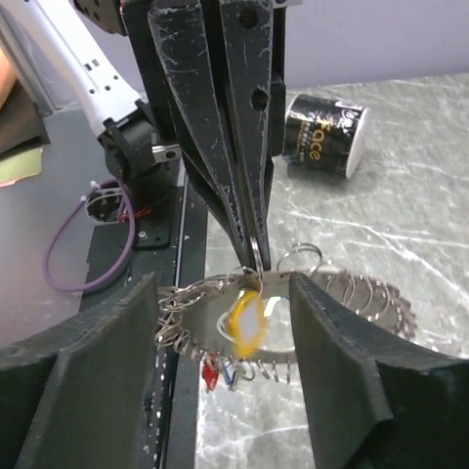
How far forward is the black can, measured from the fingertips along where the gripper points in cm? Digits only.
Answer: 35.3
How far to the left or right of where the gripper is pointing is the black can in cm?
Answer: 12.1 to the right
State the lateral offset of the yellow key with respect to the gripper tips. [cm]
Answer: 1.1 to the right
